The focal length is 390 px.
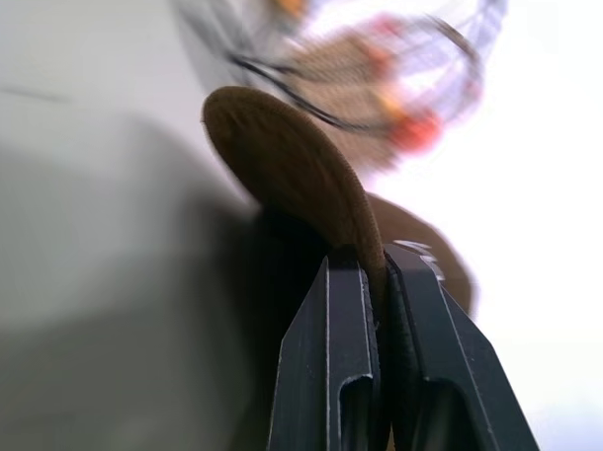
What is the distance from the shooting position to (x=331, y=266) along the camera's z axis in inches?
3.11

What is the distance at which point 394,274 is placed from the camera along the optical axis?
7.4cm

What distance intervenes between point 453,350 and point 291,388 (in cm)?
2.6

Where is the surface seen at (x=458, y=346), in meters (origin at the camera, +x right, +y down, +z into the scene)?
(0.025, 0.020, 0.063)

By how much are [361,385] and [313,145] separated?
0.053m

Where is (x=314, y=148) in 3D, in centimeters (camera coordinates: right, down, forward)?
(0.3, -1.8, 9.0)

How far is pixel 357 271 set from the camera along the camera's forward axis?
76 mm

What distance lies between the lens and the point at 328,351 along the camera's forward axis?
6.4cm

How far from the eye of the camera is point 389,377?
0.222 feet

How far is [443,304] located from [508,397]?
17 mm

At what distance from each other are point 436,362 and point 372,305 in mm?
19

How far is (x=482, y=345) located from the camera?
0.218 feet

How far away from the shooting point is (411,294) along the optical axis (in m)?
0.068

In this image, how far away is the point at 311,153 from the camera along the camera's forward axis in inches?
3.65

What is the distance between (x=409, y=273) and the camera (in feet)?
0.241

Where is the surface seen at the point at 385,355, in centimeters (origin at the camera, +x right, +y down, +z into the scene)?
(1.5, 2.4, 7.1)
